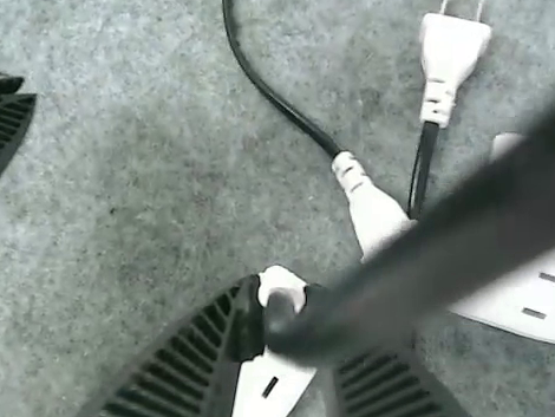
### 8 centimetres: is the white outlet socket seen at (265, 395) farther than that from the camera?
Yes

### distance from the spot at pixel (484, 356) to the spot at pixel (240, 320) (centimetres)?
9.6 centimetres

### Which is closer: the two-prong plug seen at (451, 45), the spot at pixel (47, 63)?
The two-prong plug seen at (451, 45)

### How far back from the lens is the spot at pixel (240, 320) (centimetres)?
11.6 centimetres

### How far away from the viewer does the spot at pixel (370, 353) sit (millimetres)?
103 millimetres

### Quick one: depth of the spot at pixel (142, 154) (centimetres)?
20.3 centimetres

